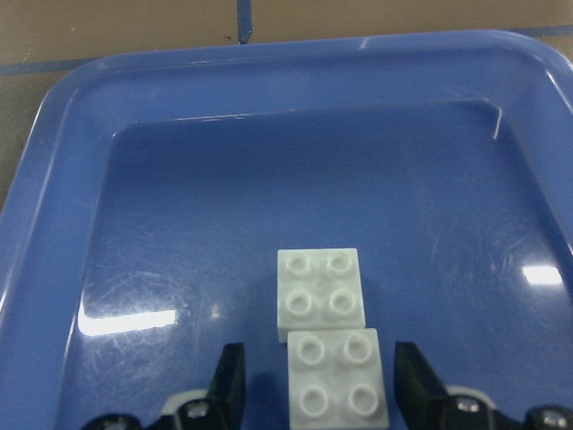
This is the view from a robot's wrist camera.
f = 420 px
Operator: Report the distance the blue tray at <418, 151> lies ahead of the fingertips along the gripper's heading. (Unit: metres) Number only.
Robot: 0.068
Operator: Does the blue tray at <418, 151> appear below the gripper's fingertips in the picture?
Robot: no
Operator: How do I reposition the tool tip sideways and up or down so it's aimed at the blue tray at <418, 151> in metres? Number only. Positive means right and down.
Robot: (0.056, -0.084)
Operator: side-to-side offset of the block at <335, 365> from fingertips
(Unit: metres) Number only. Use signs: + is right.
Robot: 0.004
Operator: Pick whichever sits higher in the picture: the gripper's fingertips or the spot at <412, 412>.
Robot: the gripper's fingertips
